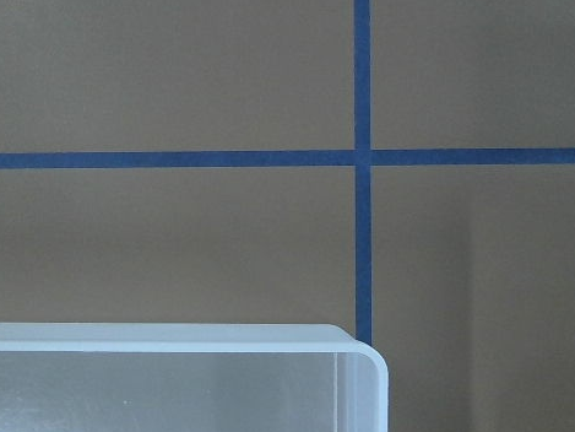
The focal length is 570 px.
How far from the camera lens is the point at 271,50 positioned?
0.362m

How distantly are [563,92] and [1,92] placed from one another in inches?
13.98

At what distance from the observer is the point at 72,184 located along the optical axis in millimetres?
363

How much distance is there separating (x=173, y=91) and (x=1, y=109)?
11.1cm

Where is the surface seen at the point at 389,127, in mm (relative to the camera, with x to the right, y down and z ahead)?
(64, -56, 360)

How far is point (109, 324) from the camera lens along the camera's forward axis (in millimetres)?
359

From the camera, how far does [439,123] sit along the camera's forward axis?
0.360 m

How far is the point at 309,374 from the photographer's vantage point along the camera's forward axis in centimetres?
35.8

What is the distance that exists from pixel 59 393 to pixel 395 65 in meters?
0.297

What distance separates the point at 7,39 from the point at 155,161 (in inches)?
4.85

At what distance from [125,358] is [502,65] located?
300mm

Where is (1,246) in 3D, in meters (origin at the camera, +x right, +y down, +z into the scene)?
(-0.183, 0.019, 0.363)

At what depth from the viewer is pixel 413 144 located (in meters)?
0.360

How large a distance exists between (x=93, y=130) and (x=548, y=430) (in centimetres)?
34.3

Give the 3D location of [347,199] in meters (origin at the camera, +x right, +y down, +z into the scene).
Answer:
(0.038, -0.010, 0.360)

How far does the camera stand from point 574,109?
358 millimetres

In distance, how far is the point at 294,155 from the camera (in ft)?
1.185

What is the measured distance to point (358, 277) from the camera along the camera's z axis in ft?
1.178
